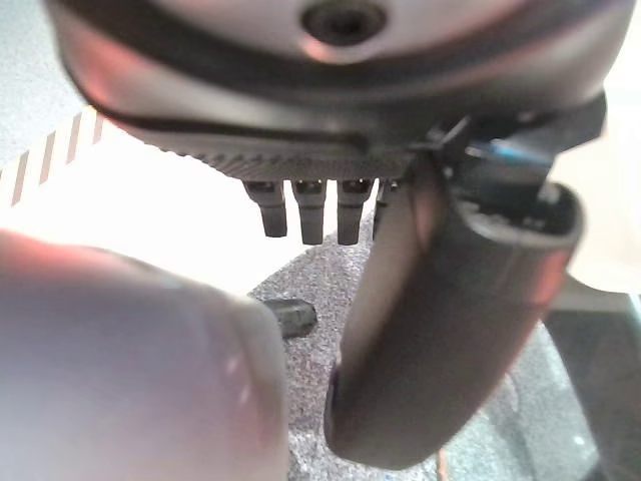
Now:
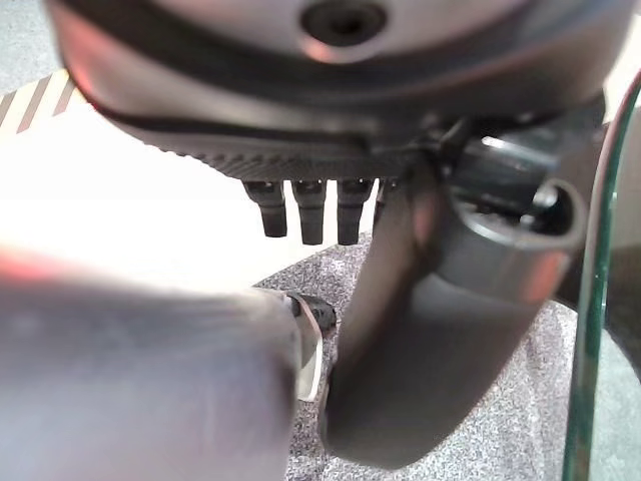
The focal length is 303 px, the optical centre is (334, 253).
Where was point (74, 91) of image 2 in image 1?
[52, 160]
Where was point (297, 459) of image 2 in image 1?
[303, 438]
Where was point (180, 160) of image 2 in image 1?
[156, 203]
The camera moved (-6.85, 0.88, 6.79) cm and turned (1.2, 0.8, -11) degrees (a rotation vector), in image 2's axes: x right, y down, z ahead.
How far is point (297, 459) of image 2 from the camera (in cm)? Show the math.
Match in image 1: (303, 438)
Lens distortion: small
With the camera's turn undone = (303, 438) rotated by (-1.2, -0.8, 11) degrees = (262, 437)
Shift in x = 262 - 297 = -35 px
Pixels from centre = 262 - 334 = -72 px
Depth = (focal length * move right - pixels from centre * move ahead) / shift = (303 * (-6.85) - (-72) * 6.79) / (-35) = (-2075.55 - (-488.88)) / (-35) = -1586.67 / (-35) = 45.3 cm
